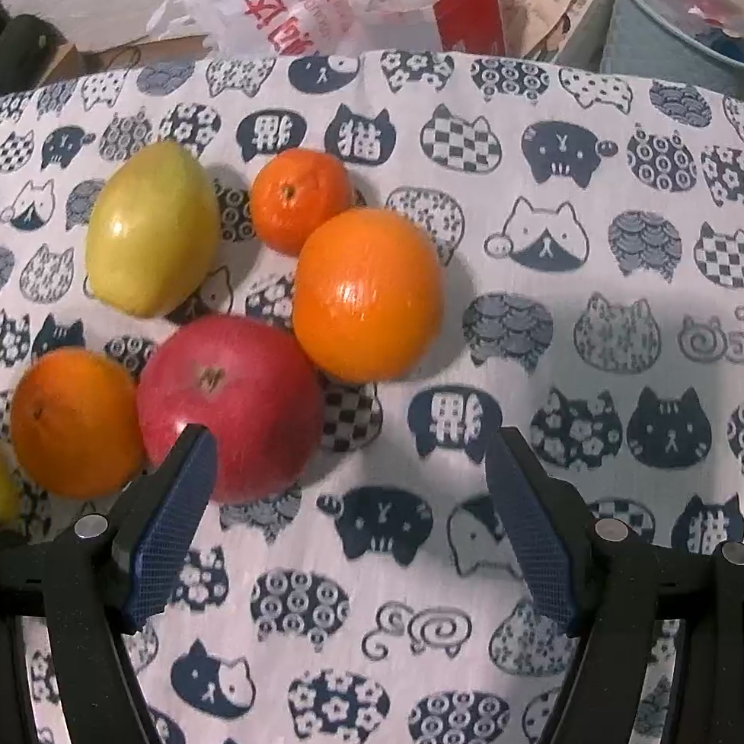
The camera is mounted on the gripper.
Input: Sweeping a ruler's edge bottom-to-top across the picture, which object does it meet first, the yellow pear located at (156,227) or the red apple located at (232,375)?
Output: The red apple.
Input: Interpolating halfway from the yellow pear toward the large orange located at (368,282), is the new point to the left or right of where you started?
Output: Right.
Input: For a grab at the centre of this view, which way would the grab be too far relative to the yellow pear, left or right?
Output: Right.
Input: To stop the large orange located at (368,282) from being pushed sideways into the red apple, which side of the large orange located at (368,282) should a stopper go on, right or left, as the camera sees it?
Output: Left.
